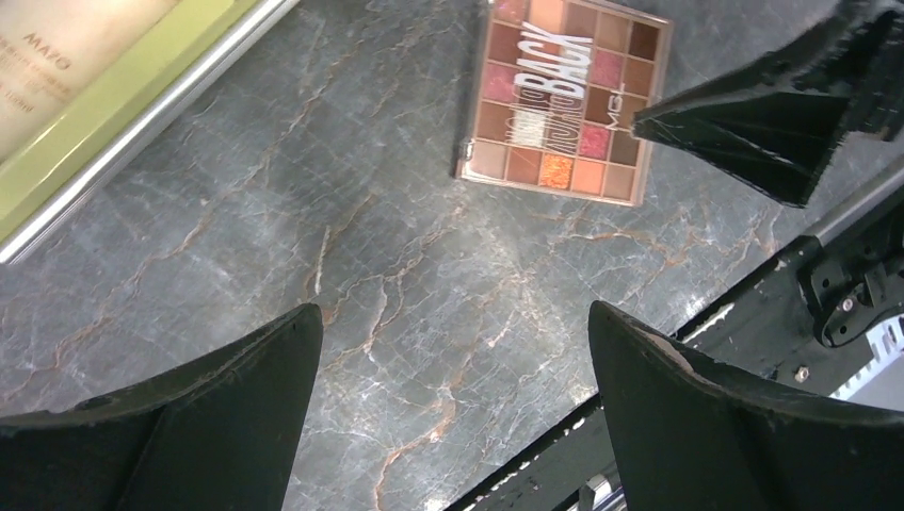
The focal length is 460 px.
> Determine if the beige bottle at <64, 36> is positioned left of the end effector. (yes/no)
yes
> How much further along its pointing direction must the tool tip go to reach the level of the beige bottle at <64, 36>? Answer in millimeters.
Close to 66 mm.
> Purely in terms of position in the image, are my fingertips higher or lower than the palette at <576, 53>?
In the image, the fingertips appear lower than the palette at <576, 53>.
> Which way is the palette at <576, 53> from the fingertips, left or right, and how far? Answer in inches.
2.5 in to the right to line up with the palette at <576, 53>.
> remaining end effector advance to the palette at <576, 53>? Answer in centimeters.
Estimated 15.4 cm.
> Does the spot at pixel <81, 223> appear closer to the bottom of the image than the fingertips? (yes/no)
No.
